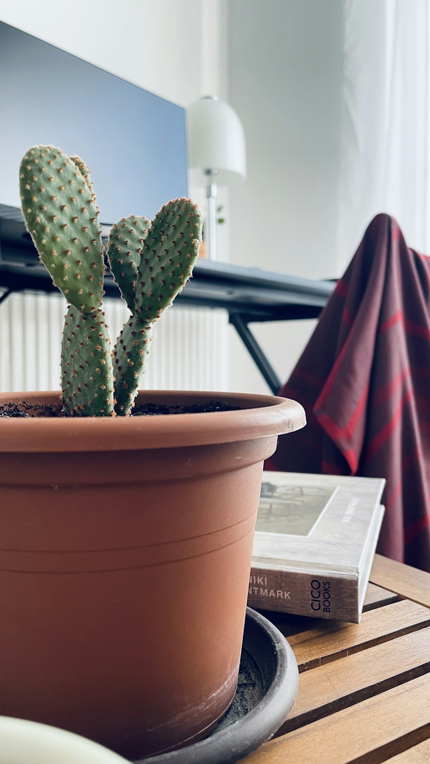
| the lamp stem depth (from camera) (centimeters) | 198 |
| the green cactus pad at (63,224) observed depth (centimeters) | 42 |
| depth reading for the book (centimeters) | 53 |
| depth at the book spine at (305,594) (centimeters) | 50 |
